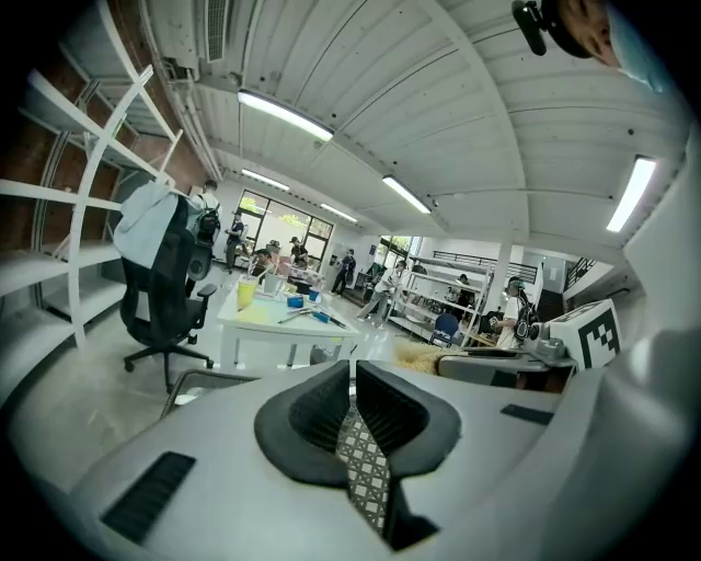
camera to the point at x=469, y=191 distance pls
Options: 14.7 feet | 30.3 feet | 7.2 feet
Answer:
7.2 feet
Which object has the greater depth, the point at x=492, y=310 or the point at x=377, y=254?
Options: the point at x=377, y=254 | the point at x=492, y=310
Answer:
the point at x=377, y=254
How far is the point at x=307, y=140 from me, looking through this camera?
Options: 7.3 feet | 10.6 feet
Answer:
7.3 feet
